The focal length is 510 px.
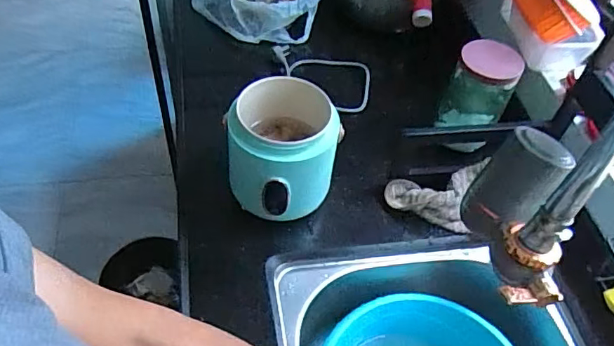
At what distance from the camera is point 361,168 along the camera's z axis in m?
0.850

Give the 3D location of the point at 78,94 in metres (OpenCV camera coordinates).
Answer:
(-0.926, -0.316, 2.051)

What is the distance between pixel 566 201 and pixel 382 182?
416 mm

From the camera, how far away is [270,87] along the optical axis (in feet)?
2.363

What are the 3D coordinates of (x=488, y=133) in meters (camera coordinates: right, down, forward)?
(0.267, -0.057, 0.765)

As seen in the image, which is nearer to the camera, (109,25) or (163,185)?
(163,185)

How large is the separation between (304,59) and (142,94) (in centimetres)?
121.3

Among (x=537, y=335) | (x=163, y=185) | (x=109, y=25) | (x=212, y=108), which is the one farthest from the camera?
(x=109, y=25)

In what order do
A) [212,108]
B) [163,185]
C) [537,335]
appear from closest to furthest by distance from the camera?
[537,335]
[212,108]
[163,185]

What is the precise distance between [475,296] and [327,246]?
24.4 centimetres

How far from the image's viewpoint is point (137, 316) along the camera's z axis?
362 mm

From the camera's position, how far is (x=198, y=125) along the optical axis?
1.572 meters

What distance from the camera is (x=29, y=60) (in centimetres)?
215.0

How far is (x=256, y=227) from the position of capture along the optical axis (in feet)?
2.506

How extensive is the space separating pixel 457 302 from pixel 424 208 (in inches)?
6.31

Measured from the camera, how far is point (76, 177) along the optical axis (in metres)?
1.760

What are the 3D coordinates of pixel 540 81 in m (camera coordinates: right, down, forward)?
(0.390, -0.152, 0.871)

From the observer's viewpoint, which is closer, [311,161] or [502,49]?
[311,161]

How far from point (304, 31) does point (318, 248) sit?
19.17 inches

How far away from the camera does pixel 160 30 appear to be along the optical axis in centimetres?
137.8

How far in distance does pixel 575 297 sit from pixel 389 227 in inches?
10.87

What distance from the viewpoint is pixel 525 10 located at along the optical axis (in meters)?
0.814
